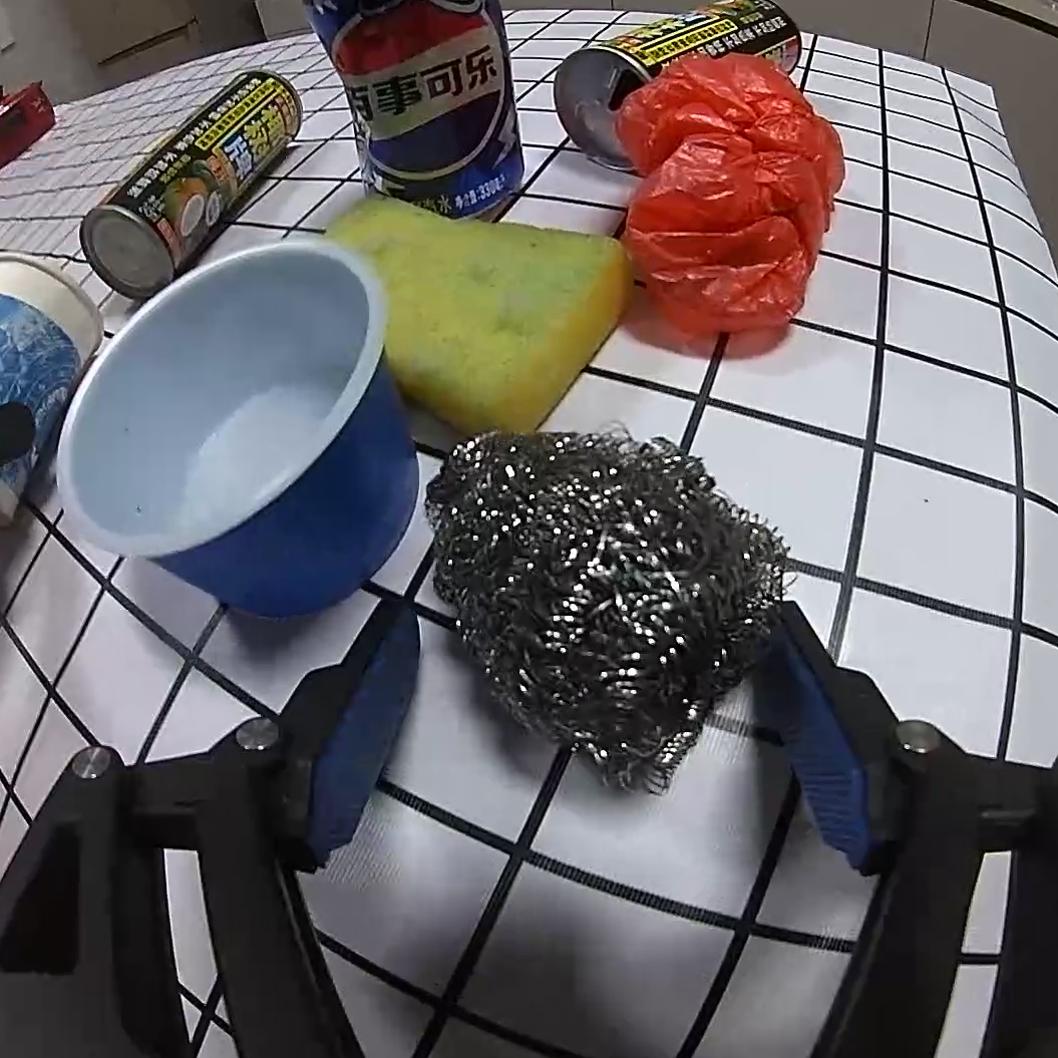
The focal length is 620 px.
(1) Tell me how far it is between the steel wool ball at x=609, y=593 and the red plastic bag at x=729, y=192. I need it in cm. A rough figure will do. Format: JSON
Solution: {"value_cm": 12}
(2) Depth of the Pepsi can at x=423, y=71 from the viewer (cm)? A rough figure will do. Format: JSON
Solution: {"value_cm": 16}
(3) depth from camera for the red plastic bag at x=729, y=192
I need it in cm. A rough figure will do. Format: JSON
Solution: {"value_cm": 15}
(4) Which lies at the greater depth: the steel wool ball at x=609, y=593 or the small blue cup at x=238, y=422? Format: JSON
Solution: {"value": "small blue cup"}
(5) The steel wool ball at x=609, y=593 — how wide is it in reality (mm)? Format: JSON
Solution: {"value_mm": 65}
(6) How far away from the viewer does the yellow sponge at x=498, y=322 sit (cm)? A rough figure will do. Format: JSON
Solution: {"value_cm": 15}
